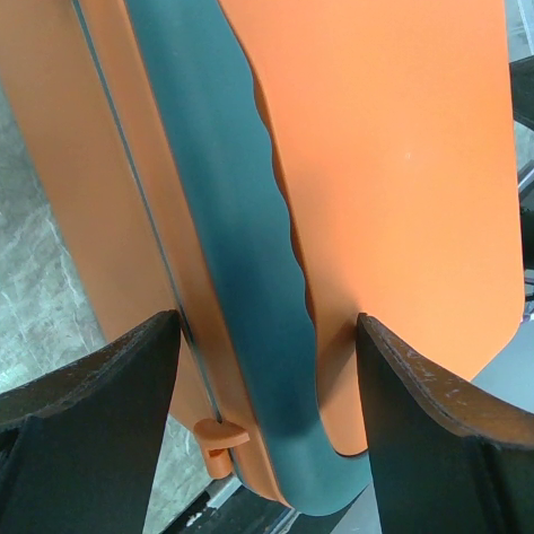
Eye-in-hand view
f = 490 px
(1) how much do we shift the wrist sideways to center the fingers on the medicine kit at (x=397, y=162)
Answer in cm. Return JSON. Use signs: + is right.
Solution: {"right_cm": 4.1}
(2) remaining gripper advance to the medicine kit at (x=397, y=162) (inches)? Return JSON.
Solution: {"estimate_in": 1.6}
